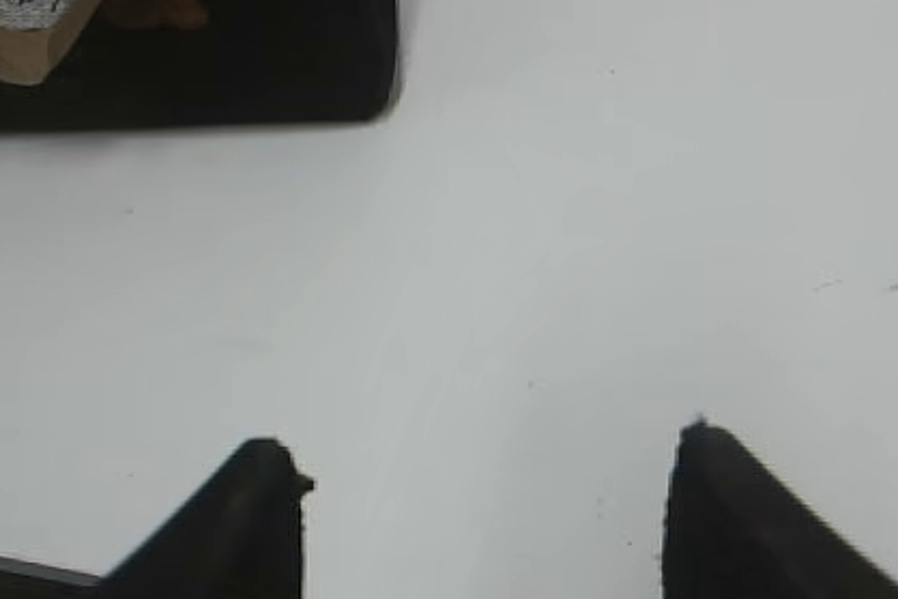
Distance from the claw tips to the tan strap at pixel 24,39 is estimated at 338 mm.
